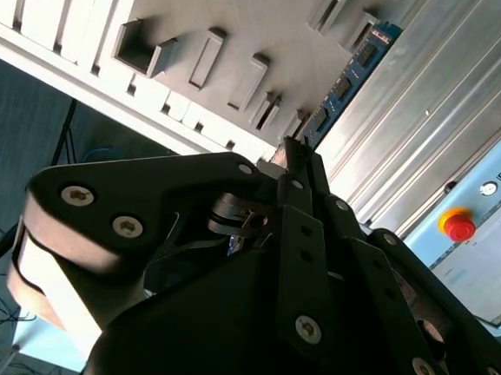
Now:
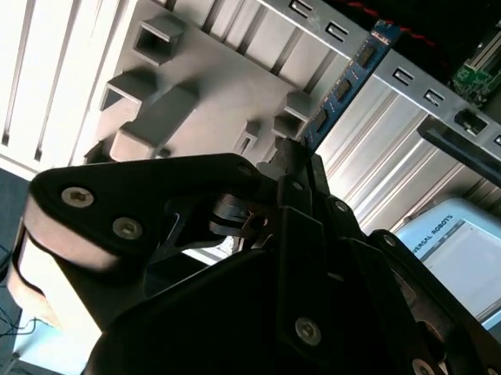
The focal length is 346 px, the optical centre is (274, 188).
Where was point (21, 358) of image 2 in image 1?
[21, 350]
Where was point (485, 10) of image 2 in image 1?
out of view
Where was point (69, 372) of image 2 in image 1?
[72, 366]
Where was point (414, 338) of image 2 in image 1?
on the gripper
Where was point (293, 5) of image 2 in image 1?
out of view
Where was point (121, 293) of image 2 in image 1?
on the gripper
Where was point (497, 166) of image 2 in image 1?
out of view
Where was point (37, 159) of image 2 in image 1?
[57, 51]
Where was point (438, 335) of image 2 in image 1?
on the gripper
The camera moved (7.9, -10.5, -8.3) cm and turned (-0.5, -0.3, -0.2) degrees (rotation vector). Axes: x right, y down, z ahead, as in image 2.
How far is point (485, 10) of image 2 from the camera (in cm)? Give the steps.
Match in image 1: out of view, so can't triangulate
Estimated depth ≈ 26.3 cm
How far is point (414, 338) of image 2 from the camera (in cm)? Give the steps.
Match in image 1: it moves with the camera, so can't triangulate
Estimated depth ≈ 7.6 cm
